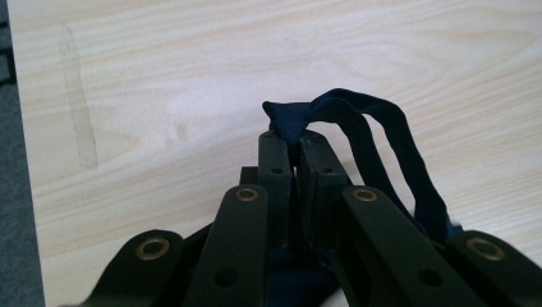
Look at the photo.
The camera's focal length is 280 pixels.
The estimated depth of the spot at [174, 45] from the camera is 6 inches.
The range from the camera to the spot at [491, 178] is 6 inches.
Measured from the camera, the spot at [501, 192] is 6 inches away.
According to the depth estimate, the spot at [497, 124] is 6 inches from the camera.
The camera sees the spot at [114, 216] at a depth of 6 inches.
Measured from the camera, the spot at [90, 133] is 6 inches away.
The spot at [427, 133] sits 6 inches from the camera.
